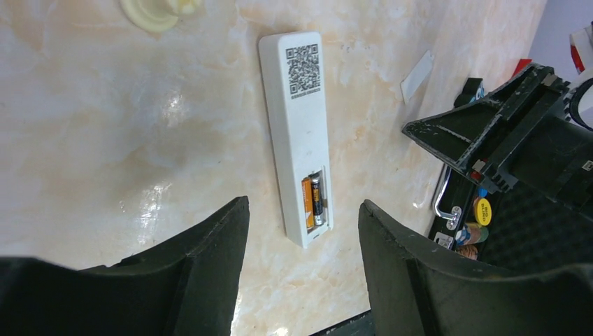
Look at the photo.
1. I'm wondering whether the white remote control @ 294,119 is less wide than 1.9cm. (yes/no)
no
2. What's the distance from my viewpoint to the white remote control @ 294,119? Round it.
0.18m
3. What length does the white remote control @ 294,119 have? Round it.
0.15m
